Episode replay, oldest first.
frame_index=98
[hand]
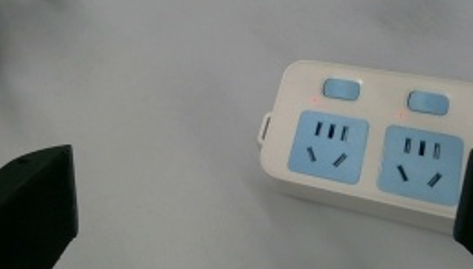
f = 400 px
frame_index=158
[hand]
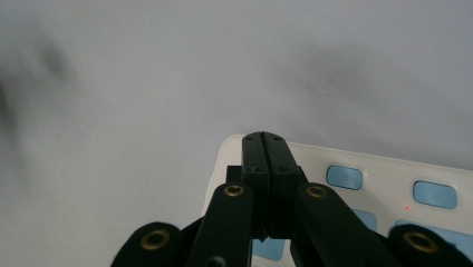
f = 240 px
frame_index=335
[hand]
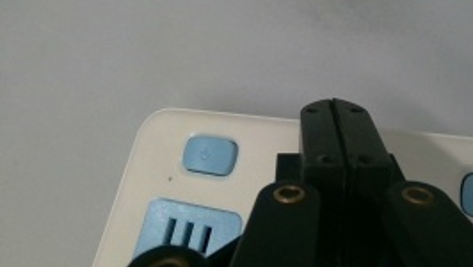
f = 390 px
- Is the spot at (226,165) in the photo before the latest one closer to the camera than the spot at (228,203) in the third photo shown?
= no
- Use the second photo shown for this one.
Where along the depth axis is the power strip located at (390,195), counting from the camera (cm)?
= 12.2
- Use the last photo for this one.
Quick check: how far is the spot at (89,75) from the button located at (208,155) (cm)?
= 11.0
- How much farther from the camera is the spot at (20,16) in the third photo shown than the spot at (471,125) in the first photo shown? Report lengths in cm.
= 6.3
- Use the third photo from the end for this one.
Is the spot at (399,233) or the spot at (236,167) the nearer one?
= spot at (399,233)
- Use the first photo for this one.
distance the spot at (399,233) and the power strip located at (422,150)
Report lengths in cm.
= 4.4
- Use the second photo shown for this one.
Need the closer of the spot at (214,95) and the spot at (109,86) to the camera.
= spot at (214,95)
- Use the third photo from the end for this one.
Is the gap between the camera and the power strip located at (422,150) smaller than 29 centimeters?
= yes
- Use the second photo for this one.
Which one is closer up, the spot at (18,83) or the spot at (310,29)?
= spot at (310,29)
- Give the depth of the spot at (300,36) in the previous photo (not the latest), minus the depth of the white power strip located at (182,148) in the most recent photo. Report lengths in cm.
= 7.1
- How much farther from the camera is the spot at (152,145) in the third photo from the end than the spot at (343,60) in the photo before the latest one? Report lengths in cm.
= 6.2
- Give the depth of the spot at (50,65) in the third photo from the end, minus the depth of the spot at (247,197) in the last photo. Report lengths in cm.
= 17.8
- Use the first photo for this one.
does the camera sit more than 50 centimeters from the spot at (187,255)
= no
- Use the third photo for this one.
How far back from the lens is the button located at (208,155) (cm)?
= 12.8
